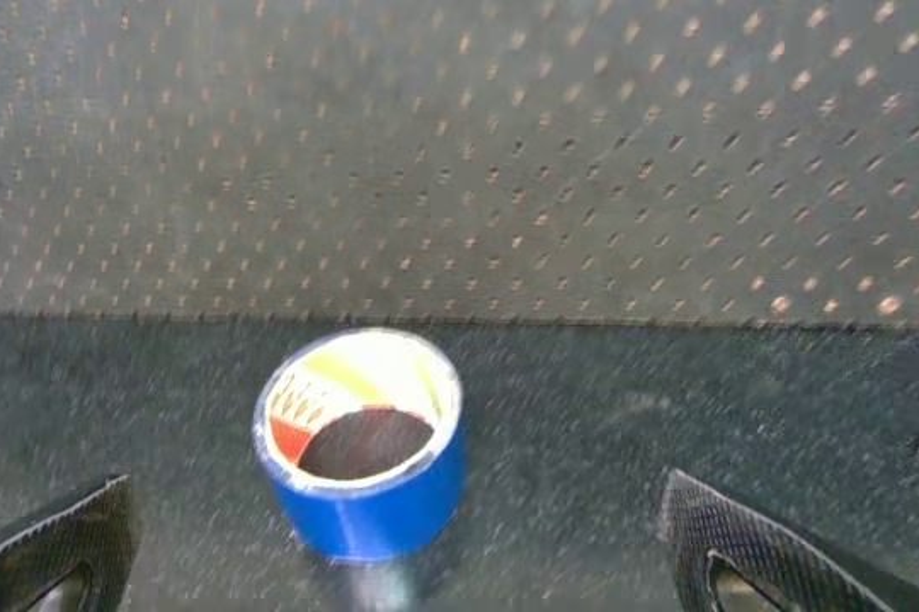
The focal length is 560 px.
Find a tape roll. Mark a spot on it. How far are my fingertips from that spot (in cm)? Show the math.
Where the fingertips would meet: at (402, 482), depth ≈ 9.9 cm
Tape roll: at (356, 422), depth ≈ 28.2 cm
Forward = object depth − fingertip depth = 28.2 − 9.9 = 18.3 cm
Right of the fingertips ≈ -2.2 cm
Down from the fingertips ≈ 2.6 cm
Distance = √(forward² + right² + down²) = √(18.3² + (-2.2)² + 2.6²) = 18.6 cm
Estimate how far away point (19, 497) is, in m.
0.276
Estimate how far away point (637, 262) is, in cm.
30.4
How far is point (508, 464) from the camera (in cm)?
25.6
